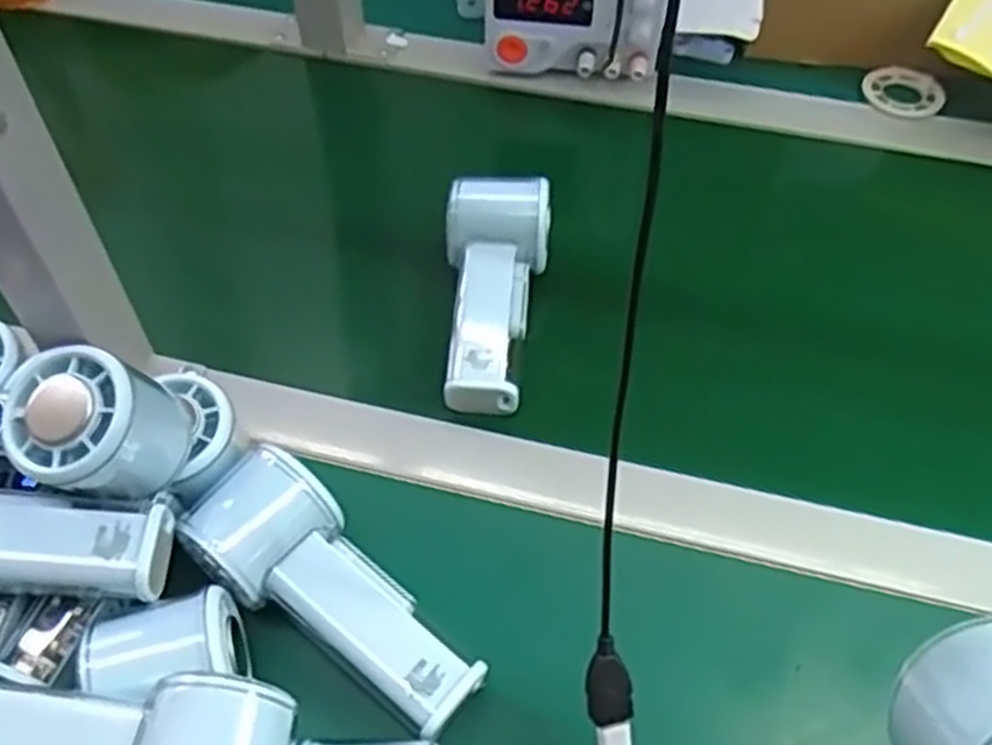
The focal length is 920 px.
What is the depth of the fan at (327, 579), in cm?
41.1
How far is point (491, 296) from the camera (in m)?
0.503
